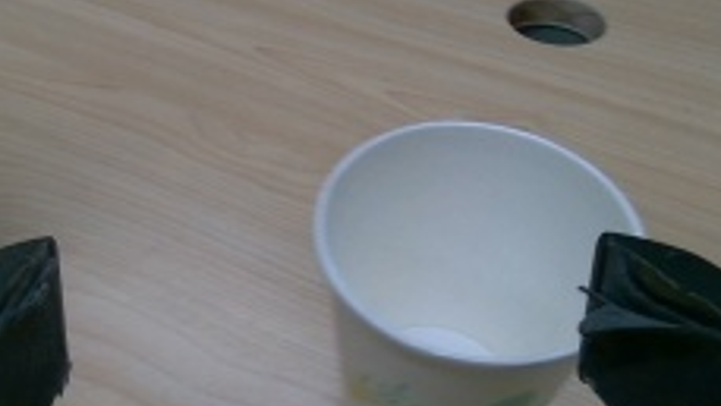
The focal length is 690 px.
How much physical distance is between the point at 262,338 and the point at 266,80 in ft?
0.495

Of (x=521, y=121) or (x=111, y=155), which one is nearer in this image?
(x=111, y=155)

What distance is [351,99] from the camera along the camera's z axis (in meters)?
0.326

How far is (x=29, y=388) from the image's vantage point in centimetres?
7.7

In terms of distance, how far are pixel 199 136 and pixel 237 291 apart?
0.090 m

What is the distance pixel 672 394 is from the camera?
0.083 m

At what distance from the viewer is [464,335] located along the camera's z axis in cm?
22.4

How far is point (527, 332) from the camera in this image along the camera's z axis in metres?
0.205

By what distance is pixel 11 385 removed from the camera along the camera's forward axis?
7.2 centimetres

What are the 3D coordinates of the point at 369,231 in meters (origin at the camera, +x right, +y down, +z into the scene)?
(0.002, 0.008, 0.190)

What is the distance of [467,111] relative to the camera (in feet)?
1.061

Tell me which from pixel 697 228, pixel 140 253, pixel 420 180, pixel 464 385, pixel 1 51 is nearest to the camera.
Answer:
pixel 464 385

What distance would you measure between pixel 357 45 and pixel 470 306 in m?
0.185

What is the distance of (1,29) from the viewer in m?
0.361

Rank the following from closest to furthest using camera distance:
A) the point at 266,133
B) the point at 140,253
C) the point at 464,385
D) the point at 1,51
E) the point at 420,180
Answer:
1. the point at 464,385
2. the point at 420,180
3. the point at 140,253
4. the point at 266,133
5. the point at 1,51

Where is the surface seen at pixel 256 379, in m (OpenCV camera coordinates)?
(-0.034, 0.057, 0.217)

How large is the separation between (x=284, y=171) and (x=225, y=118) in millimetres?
46

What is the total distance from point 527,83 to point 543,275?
16.8 centimetres

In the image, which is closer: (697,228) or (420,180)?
(420,180)

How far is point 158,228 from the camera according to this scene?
0.261 metres

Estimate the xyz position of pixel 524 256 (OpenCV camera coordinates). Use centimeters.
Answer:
(4.4, 1.5, 19.6)

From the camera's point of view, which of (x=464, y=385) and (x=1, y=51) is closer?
(x=464, y=385)

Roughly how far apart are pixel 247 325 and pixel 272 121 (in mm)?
113
